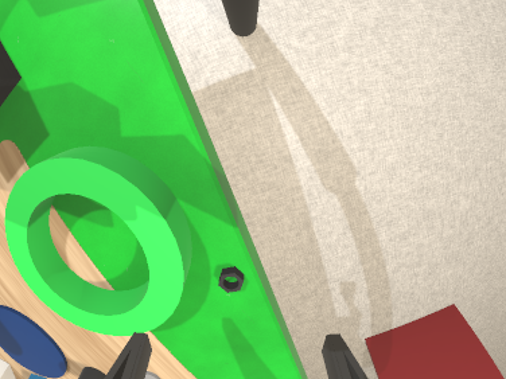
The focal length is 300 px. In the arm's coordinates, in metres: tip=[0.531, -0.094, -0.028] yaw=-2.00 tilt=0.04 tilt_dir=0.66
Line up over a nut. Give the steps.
Nut: pixel (228, 284)
Spot straight below the gripper: (241, 254)
Error right in the image: about -0.008 m
Error up in the image: about -0.019 m
Image right, in the arm's axes = (cos(yaw), sin(yaw)) = (cos(-2.00), sin(-2.00)) = (-0.416, -0.909)
Image up, in the arm's axes = (-sin(yaw), cos(yaw)) = (0.909, -0.416)
Move = error right * image right + error up * image up = -0.008 * (-0.416, -0.909) + (-0.019) * (0.909, -0.416) = (-0.014, 0.015) m
Target = tip + move = (0.531, -0.094) + (-0.014, 0.015) = (0.517, -0.079) m
Distance to move = sqrt((-0.014)^2 + 0.015^2) = 0.021 m
Already lined up (within 0.02 m)? 0.021 >= 0.02, so no
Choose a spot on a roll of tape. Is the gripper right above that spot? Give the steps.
Roll of tape: pixel (128, 199)
Spot straight below the gripper: (241, 254)
Error right in the image: about -0.050 m
Error up in the image: about 0.041 m
Image right, in the arm's axes = (cos(yaw), sin(yaw)) = (cos(-2.00), sin(-2.00)) = (-0.416, -0.909)
Image up, in the arm's axes = (-sin(yaw), cos(yaw)) = (0.909, -0.416)
Move = error right * image right + error up * image up = -0.050 * (-0.416, -0.909) + 0.041 * (0.909, -0.416) = (0.058, 0.028) m
Target = tip + move = (0.531, -0.094) + (0.058, 0.028) = (0.589, -0.066) m
Distance to move = sqrt(0.058^2 + 0.028^2) = 0.064 m
Lined up (within 0.02 m)? 0.064 >= 0.02, so no
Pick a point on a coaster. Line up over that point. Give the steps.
Coaster: pixel (26, 342)
Spot straight below the gripper: (241, 254)
Error right in the image: about -0.198 m
Error up in the image: about -0.107 m
Image right, in the arm's axes = (cos(yaw), sin(yaw)) = (cos(-2.00), sin(-2.00)) = (-0.416, -0.909)
Image up, in the arm's axes = (-sin(yaw), cos(yaw)) = (0.909, -0.416)
Move = error right * image right + error up * image up = -0.198 * (-0.416, -0.909) + (-0.107) * (0.909, -0.416) = (-0.015, 0.224) m
Target = tip + move = (0.531, -0.094) + (-0.015, 0.224) = (0.516, 0.130) m
Distance to move = sqrt((-0.015)^2 + 0.224^2) = 0.225 m
Already lined up (within 0.02 m)? 0.225 >= 0.02, so no
